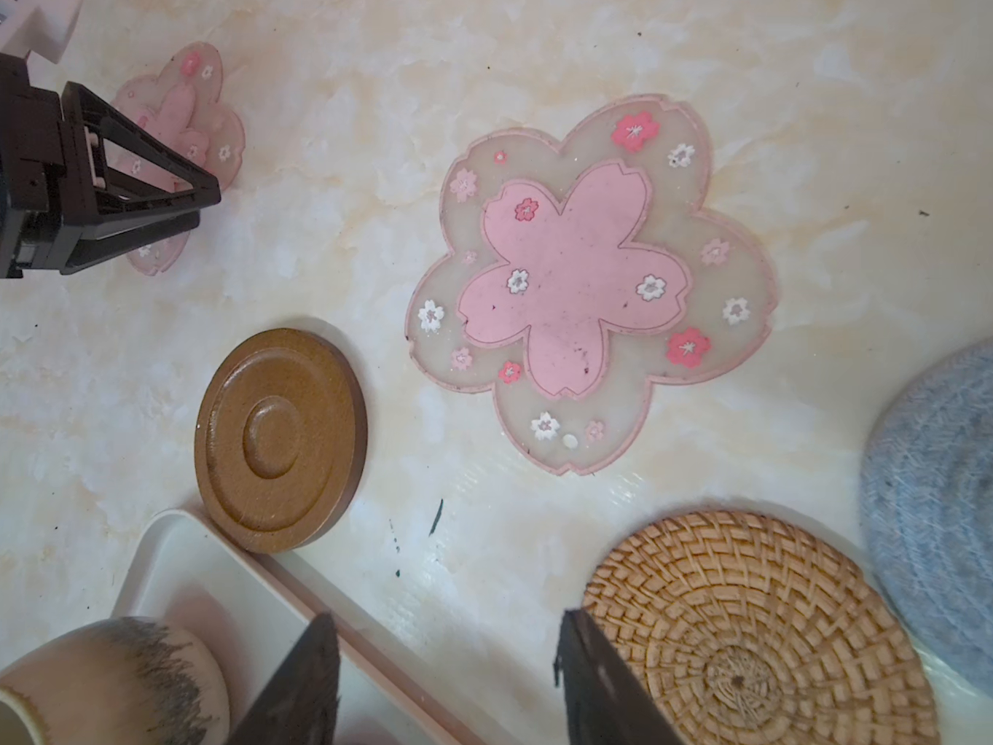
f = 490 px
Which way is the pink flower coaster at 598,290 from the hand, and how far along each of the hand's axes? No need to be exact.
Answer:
Right 7 cm / up 2 cm / forward 14 cm.
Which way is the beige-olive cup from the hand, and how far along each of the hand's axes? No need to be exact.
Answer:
Left 14 cm / down 12 cm / forward 5 cm.
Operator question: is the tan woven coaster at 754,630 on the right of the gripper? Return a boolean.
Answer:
True
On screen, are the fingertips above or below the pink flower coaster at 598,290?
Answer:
Below.
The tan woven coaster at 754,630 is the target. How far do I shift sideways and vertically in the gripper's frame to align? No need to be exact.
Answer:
Right 11 cm / down 7 cm.
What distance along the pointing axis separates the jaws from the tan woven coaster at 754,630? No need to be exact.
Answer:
5 cm.
